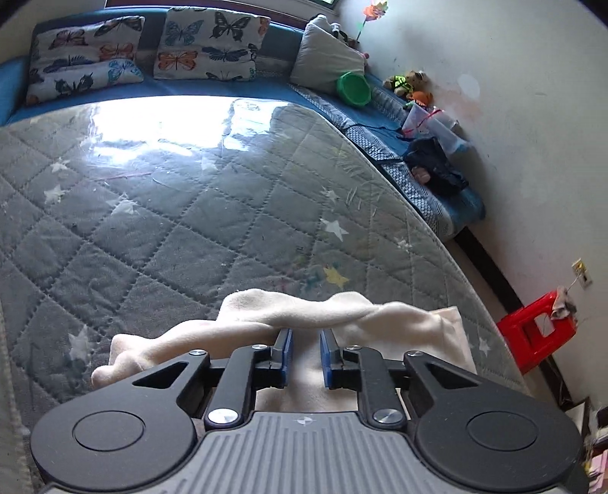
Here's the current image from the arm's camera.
The real-world distance between the surface at [160, 217] and the surface at [343, 91] is approximately 71 inches.
The real-world distance between the surface at [280, 103] and the surface at [312, 202] is approximately 10 inches.
The real-world distance between the surface at [392, 450] and the surface at [516, 237] is approximately 79 inches.
The estimated depth of the surface at [343, 91] from the camera is 62 inches.
Between the surface at [280, 103] and the surface at [392, 450], the one more in the foreground is the surface at [392, 450].
Seen from the camera, the surface at [516, 237] lies at a depth of 58 inches.
The surface at [438, 60] is at a depth of 58 inches.
Subtracting the depth of the surface at [160, 217] from that of the surface at [312, 202] gives 3 inches.
